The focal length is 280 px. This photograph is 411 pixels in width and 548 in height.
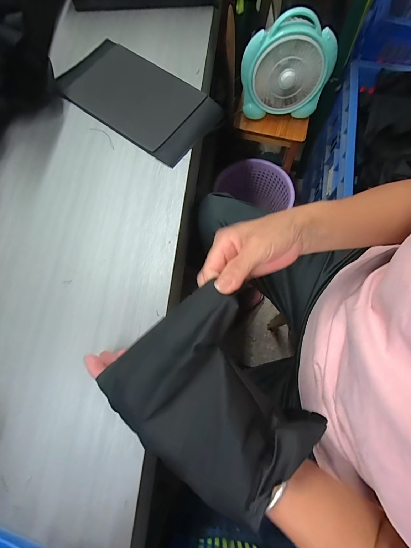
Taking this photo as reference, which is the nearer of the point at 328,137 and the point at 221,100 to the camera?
the point at 221,100

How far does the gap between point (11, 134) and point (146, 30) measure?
331mm

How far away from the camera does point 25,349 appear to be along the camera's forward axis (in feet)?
1.284

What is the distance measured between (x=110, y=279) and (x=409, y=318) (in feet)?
1.189

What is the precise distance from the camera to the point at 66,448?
355 mm

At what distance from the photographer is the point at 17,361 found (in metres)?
0.387

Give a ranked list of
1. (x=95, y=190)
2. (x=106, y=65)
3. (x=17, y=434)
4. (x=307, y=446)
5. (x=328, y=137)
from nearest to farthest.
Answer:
1. (x=307, y=446)
2. (x=17, y=434)
3. (x=95, y=190)
4. (x=106, y=65)
5. (x=328, y=137)

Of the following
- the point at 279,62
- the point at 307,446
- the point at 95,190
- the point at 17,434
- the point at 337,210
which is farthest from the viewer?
the point at 279,62

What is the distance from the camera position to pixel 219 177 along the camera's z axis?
3.287 feet

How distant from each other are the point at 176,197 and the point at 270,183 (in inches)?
26.11

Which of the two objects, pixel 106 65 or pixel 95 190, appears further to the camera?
pixel 106 65

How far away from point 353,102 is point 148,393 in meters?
0.953

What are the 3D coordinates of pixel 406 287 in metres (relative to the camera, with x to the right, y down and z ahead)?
(0.181, 0.012, 0.251)

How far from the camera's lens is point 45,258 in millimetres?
422

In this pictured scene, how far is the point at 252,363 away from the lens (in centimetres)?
105.6

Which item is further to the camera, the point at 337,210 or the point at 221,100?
the point at 221,100

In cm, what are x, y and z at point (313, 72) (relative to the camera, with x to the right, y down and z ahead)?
(28.5, -53.0, 73.7)

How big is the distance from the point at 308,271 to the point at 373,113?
0.641 meters

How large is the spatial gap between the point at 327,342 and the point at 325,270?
0.152 metres

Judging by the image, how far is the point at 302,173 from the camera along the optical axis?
1252 mm

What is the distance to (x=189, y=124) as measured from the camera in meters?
0.476

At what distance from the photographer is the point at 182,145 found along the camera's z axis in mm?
475

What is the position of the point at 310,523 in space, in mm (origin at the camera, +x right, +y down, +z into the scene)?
(99, 237, 265)
